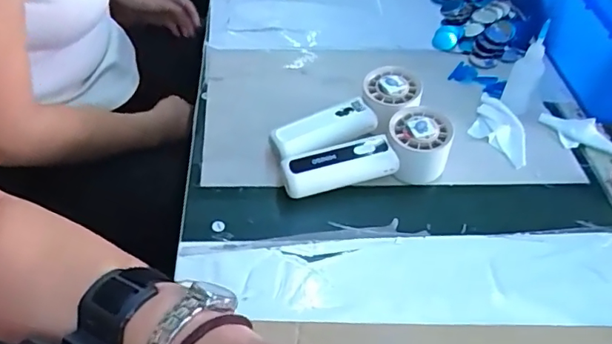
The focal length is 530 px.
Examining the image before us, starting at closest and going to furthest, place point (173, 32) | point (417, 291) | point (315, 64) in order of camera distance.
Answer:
point (417, 291) < point (315, 64) < point (173, 32)

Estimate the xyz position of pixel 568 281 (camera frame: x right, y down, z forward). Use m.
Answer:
(0.221, 0.092, 0.443)

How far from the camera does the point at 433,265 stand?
442mm

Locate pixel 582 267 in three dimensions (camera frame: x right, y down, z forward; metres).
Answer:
(0.239, 0.082, 0.455)

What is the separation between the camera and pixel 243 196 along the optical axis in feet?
1.573

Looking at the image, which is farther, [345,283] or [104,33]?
[104,33]

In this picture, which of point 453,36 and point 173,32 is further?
point 173,32

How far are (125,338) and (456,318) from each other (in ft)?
0.814

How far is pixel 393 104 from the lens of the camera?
50.1cm

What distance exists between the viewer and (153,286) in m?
0.305

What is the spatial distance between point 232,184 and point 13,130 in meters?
0.238

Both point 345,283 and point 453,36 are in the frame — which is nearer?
point 345,283

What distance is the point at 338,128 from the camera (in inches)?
19.68

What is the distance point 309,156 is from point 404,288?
0.142 meters

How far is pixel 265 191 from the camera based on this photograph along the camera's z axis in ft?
1.590

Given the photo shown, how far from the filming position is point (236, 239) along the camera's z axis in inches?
17.45

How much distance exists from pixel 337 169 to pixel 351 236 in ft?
0.197

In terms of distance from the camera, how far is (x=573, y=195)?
0.509m

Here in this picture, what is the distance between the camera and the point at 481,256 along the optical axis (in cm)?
45.2

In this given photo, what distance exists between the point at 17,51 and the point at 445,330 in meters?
0.444

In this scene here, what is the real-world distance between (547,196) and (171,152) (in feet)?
1.596

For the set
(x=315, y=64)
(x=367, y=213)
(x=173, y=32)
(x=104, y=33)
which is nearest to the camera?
(x=367, y=213)

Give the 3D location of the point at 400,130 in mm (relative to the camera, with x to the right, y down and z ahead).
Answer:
(86, -37, 478)
